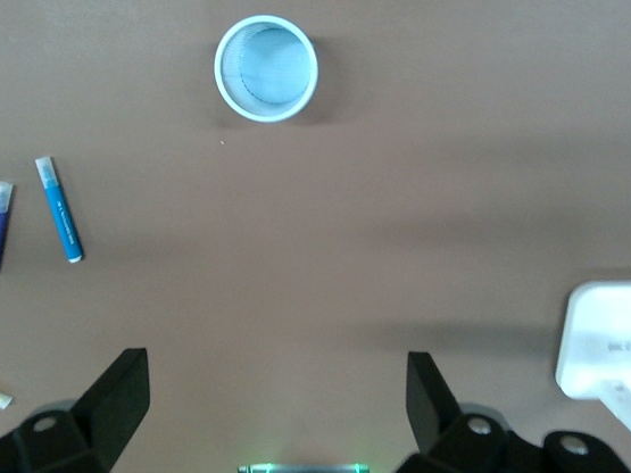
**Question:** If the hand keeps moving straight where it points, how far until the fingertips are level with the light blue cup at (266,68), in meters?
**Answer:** 0.328 meters

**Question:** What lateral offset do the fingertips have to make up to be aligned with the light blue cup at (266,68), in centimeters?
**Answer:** Left by 3.5 centimeters

